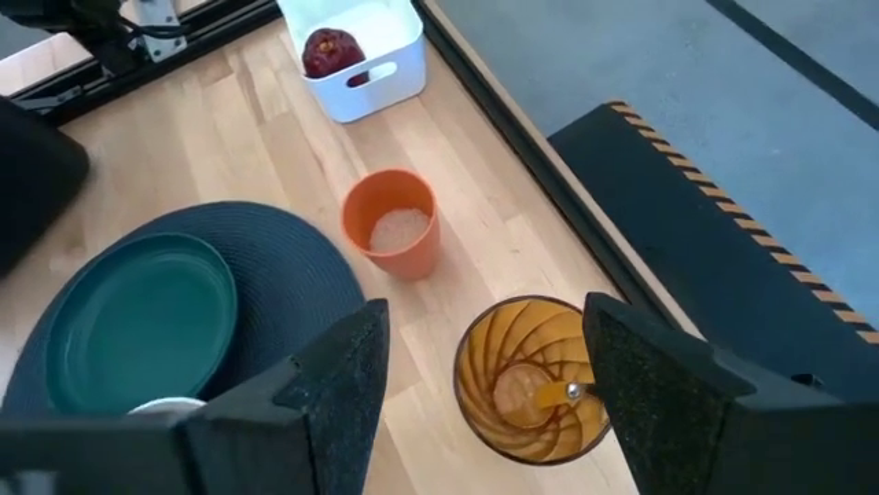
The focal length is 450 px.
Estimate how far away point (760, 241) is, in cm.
116.1
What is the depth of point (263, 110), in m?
0.570
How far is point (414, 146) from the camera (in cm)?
51.3
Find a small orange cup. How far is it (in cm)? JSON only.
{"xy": [392, 190], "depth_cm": 40.4}
